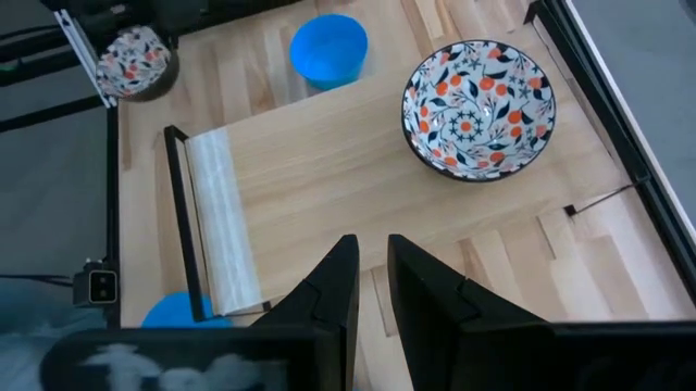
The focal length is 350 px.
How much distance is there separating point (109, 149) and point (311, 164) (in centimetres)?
42.4

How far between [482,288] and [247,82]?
0.588 meters

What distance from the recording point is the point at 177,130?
1.241ft

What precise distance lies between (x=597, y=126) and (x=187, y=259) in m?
0.404

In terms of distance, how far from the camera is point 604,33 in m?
1.480

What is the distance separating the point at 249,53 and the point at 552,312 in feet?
1.955

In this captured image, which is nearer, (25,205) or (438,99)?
(438,99)

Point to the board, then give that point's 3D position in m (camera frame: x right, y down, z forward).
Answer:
(359, 163), at (0.013, -0.032, 0.363)

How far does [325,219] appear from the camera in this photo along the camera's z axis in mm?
351

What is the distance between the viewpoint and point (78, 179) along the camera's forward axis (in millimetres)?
1592

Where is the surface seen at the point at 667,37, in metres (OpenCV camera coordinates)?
(1.315, -0.647, 1.437)

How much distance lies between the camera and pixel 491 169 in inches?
11.26

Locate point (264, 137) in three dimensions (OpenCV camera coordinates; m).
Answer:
(-0.089, -0.063, 0.385)

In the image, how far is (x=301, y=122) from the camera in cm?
38.5

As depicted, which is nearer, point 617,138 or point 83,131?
point 617,138

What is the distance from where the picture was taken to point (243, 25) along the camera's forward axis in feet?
2.043

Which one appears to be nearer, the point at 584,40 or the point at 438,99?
the point at 438,99

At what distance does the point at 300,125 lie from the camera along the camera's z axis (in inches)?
15.11
